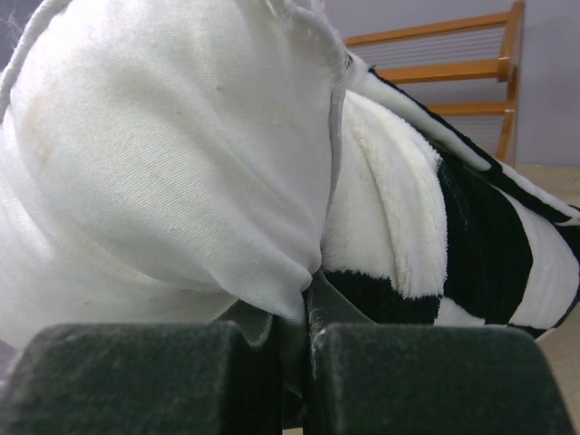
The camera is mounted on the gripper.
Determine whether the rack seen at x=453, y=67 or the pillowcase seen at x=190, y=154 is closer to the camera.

the pillowcase

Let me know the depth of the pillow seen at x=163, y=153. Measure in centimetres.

around 7.8 centimetres

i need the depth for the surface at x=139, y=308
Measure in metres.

around 0.096 metres

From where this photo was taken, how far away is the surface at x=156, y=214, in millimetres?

around 79 millimetres

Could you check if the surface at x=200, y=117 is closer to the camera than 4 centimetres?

no

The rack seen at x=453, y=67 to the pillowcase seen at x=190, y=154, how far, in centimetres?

around 41.9 centimetres

